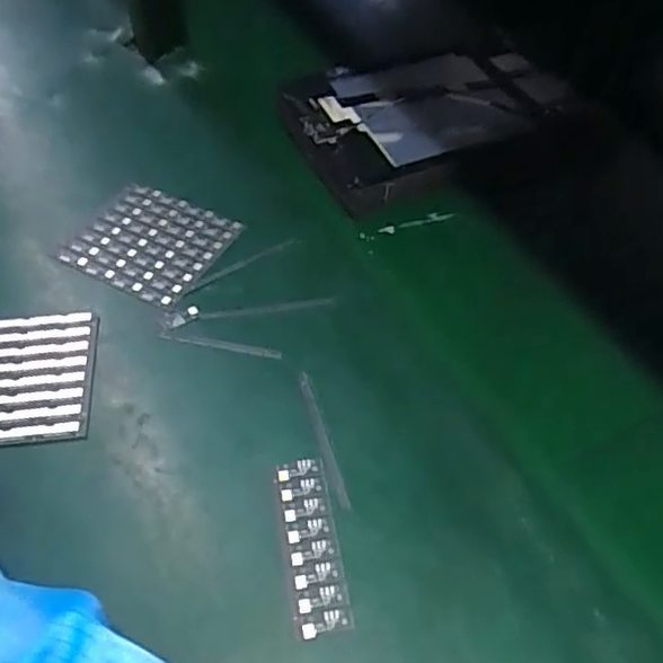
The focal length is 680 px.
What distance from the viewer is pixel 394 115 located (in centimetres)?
56.5

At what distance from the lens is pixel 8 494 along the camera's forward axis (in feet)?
1.24

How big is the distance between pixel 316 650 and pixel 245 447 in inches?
4.79

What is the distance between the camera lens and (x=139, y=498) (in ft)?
1.25

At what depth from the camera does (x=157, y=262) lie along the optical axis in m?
0.49

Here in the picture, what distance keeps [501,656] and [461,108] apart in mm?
414

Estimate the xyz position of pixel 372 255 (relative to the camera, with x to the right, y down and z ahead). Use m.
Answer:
(0.031, -0.057, 0.511)

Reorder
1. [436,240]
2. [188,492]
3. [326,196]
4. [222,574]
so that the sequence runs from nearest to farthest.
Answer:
[222,574]
[188,492]
[436,240]
[326,196]

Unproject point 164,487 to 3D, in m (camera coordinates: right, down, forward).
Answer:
(-0.095, 0.089, 0.389)

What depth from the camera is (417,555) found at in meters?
0.37

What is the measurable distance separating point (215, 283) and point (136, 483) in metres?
0.15

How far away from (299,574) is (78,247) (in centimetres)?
29.0

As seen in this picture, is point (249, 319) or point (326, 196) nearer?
point (249, 319)

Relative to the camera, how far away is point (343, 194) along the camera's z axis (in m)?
0.53

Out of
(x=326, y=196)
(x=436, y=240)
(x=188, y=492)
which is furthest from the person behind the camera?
(x=326, y=196)

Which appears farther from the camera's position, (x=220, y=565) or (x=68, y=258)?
(x=68, y=258)

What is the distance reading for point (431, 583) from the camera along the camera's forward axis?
356 millimetres

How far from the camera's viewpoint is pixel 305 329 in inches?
18.06

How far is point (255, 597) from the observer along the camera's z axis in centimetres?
34.5

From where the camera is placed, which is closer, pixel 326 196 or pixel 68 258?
pixel 68 258

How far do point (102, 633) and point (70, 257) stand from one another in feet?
1.01

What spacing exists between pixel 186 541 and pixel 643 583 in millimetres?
242

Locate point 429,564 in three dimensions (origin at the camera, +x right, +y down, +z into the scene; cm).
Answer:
(5.2, 12.4, 36.3)
